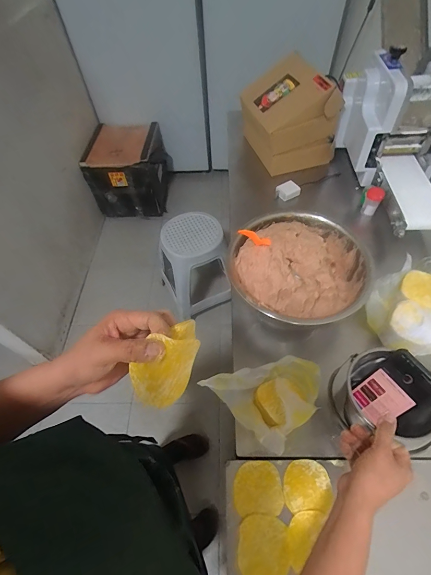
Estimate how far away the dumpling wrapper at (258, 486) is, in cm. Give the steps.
Edge pixels: (258, 460), (258, 513)
Real size ~ 8.8 cm
Size in pixels = 513 - 460 = 53 px
Focal length ~ 300 px
Distance from the camera = focal length * real size / size in pixels = 300 * 8.8 / 53 = 49.8 cm
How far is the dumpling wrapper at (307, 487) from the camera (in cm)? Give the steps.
Edge pixels: (305, 459), (305, 511)
Real size ~ 8.5 cm
Size in pixels = 511 - 459 = 52 px
Distance from the camera = focal length * real size / size in pixels = 300 * 8.5 / 52 = 49.0 cm
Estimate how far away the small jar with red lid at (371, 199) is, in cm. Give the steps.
Edge pixels: (380, 187), (362, 214)
Real size ~ 8.8 cm
Size in pixels = sqrt((380 - 362)**2 + (214 - 187)**2) = 32 px
Distance from the camera = focal length * real size / size in pixels = 300 * 8.8 / 32 = 82.5 cm
